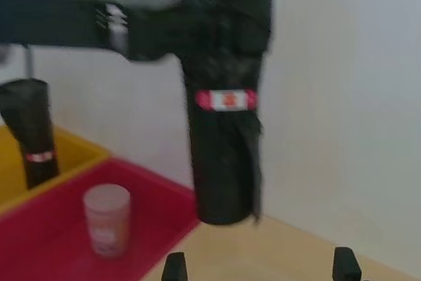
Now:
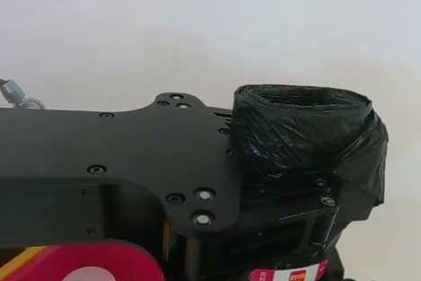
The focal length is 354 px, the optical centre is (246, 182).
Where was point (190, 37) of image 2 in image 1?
out of view
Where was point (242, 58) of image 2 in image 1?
hidden
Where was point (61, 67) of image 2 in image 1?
hidden
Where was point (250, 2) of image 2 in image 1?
out of view
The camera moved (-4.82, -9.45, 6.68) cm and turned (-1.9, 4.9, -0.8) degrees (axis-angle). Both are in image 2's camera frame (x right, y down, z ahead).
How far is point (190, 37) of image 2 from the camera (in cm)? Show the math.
Same point in image 1: out of view, so can't triangulate
Estimated depth ≈ 27.1 cm
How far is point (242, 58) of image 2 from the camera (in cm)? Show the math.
Same point in image 1: hidden, so can't triangulate
Estimated depth ≈ 26.3 cm
